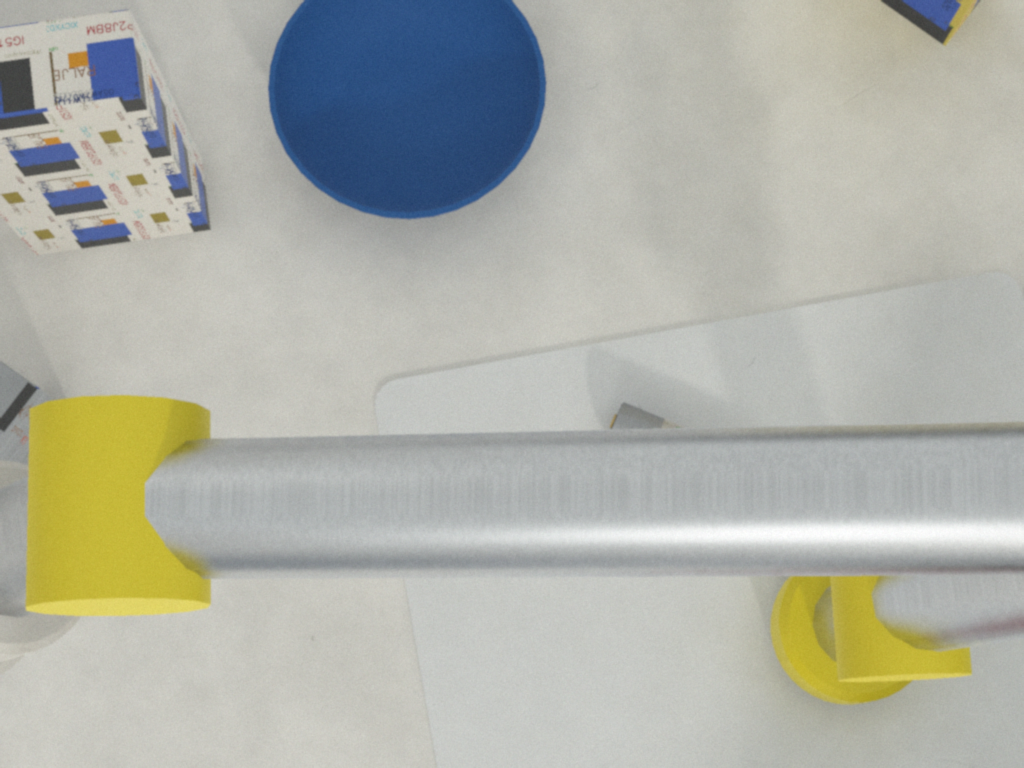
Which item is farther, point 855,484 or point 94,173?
point 94,173

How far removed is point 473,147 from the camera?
909mm

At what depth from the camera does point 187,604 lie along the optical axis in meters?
0.536

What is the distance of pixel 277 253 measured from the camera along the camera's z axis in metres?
0.901

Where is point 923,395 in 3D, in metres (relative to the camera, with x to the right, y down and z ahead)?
(0.202, 0.006, 0.886)

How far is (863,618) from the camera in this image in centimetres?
72.2

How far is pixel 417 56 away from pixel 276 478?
17.75 inches

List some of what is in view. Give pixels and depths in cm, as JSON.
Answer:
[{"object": "box", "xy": [92, 138], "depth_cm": 76.1}]

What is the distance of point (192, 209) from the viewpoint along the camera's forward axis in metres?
0.869

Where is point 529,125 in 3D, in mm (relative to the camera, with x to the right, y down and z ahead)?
(9, -127, 885)

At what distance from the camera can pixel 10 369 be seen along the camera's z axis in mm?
815

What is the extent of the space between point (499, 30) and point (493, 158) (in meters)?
0.065

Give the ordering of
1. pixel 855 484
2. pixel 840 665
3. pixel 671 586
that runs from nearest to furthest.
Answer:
pixel 855 484, pixel 840 665, pixel 671 586

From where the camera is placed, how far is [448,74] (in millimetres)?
918

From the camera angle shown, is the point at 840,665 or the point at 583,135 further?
the point at 583,135

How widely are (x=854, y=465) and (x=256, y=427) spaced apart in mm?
457

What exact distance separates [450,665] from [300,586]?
82 mm

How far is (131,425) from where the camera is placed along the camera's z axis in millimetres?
523
